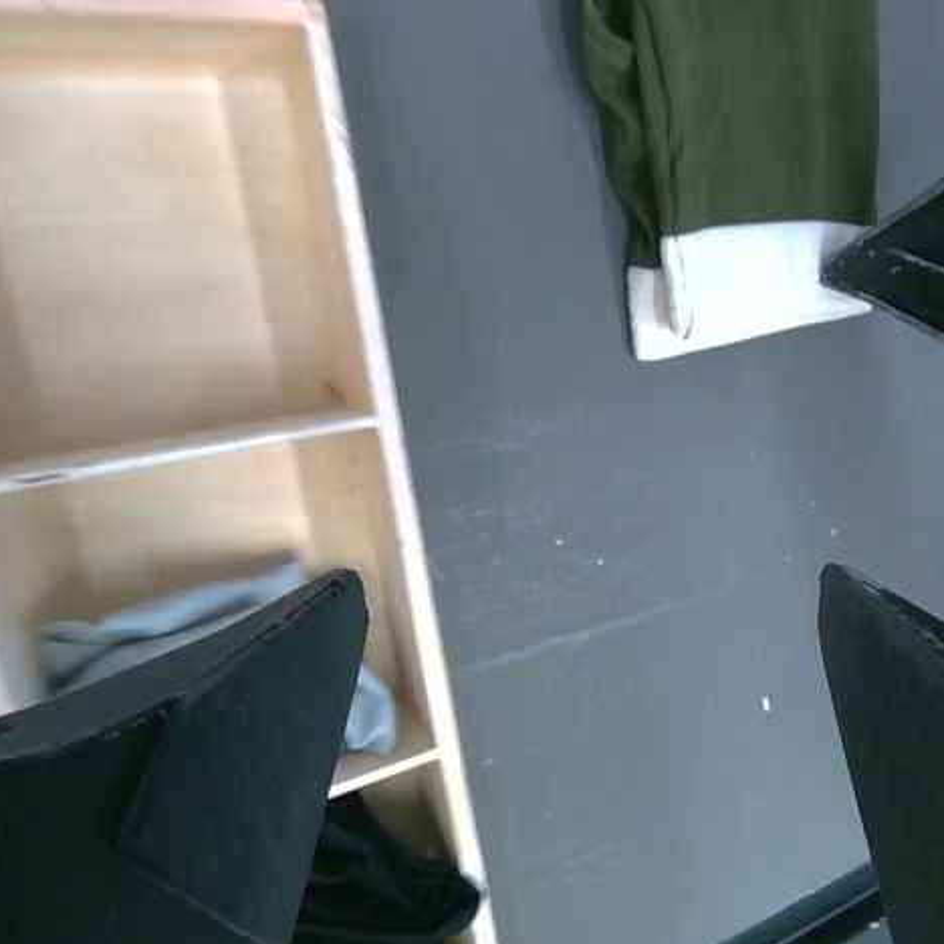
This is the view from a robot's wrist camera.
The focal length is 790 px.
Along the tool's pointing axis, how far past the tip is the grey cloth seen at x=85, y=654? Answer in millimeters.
About 25 mm
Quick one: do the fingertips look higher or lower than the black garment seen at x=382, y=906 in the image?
Higher
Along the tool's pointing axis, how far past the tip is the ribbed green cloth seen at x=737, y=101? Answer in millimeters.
About 229 mm
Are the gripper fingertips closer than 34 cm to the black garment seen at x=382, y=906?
Yes
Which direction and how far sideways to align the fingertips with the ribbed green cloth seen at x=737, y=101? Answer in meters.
0.057 m right
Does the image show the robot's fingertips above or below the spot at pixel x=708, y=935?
Above
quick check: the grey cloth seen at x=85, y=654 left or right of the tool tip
Left
